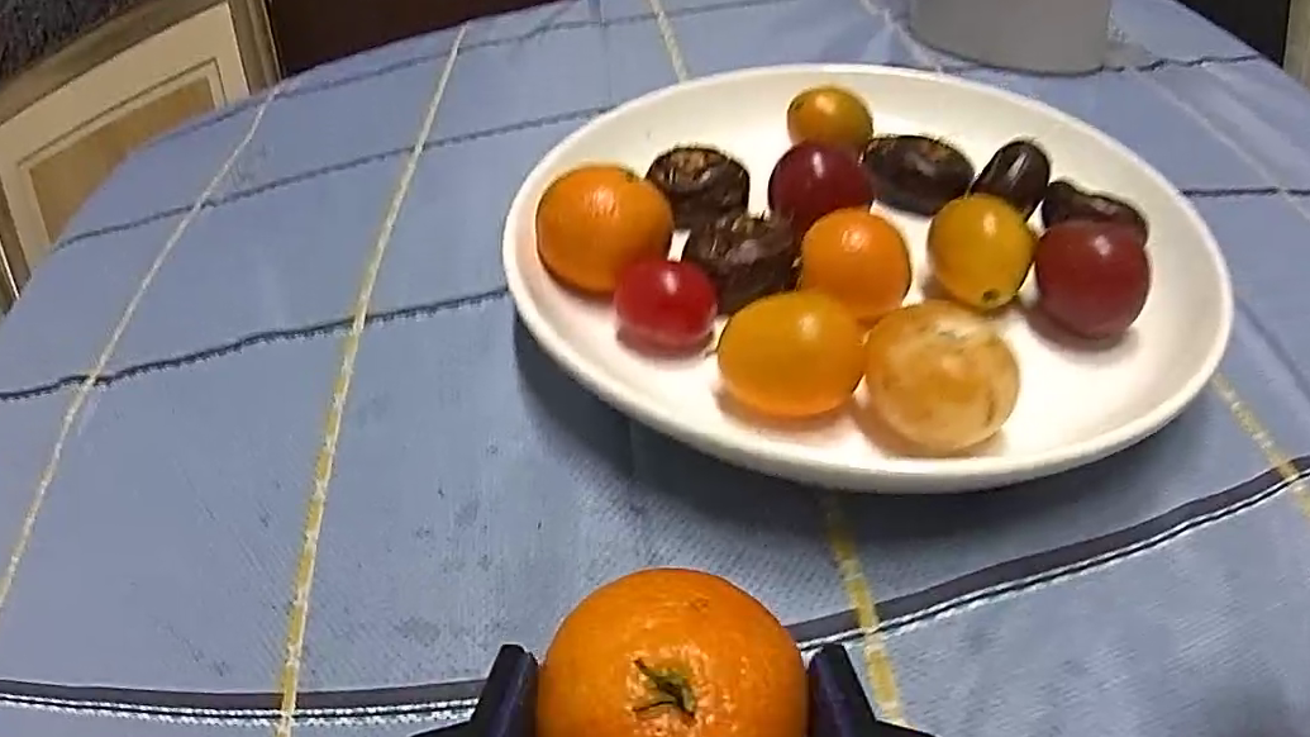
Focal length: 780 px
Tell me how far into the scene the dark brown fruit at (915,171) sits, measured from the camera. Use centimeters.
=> 27.4
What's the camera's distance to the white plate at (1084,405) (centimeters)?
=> 21.5
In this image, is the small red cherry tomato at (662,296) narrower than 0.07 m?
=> yes
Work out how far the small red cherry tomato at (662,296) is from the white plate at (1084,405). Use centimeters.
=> 13.4
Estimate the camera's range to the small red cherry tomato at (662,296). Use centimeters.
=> 22.8
